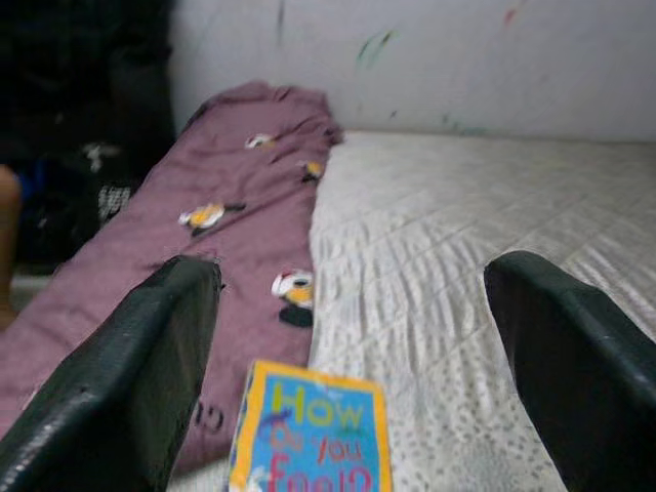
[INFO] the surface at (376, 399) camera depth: 47.0 cm.
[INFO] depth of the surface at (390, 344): 54.9 cm.
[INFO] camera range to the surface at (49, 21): 93.4 cm.
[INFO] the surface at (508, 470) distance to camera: 41.0 cm.
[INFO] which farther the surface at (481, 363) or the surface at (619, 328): The surface at (481, 363).
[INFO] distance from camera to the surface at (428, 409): 46.7 cm.
